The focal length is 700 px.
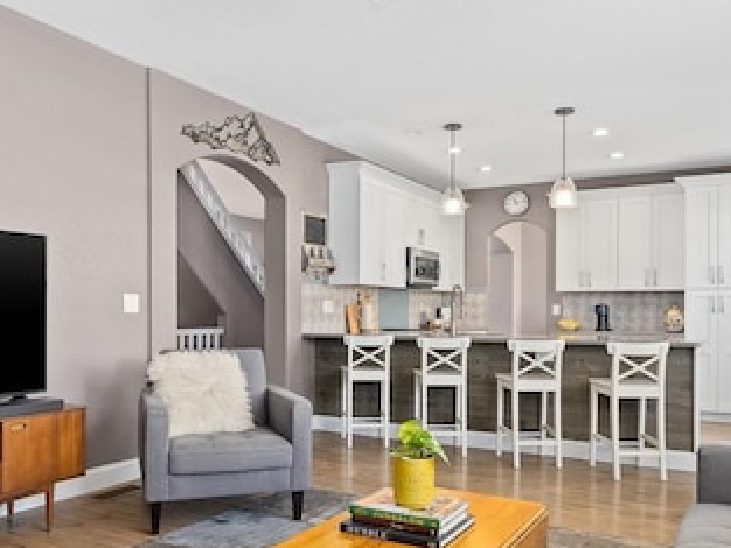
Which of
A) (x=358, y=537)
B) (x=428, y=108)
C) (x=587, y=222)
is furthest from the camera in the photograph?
(x=587, y=222)

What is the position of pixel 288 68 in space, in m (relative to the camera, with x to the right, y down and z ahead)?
(-0.52, -1.36, 4.75)

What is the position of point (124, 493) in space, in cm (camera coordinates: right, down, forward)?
(-146, 133, 415)

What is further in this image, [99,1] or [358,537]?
[99,1]

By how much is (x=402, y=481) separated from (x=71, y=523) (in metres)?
2.27

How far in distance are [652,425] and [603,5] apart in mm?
3038

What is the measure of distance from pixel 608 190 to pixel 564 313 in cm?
154

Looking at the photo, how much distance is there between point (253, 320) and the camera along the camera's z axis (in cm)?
669

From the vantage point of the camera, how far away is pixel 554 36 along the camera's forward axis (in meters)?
4.18

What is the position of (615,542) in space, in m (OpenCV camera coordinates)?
(1.21, 1.30, 3.37)

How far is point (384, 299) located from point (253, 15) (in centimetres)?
447

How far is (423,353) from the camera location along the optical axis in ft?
18.0

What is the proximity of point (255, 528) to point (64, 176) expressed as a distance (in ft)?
7.54

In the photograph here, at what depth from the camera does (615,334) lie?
7.75m

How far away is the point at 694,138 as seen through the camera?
6.54m

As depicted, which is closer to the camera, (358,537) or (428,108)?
(358,537)

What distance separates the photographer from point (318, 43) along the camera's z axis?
4298mm

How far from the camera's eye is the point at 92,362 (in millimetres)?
4213

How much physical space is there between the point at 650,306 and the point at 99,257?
6.27 metres

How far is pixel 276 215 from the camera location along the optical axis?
616 centimetres

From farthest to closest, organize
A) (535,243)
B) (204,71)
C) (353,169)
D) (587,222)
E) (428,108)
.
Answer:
(535,243) → (587,222) → (353,169) → (428,108) → (204,71)

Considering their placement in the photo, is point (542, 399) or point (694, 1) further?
point (542, 399)

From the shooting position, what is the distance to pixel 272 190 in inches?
238
